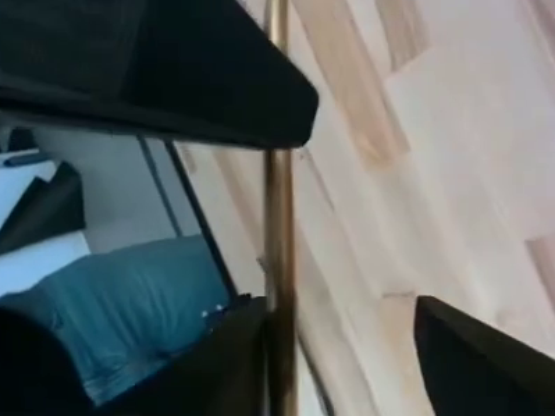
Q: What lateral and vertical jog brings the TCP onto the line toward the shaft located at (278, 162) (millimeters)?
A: 17 mm left; 39 mm up
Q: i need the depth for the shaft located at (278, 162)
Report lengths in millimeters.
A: 91 mm
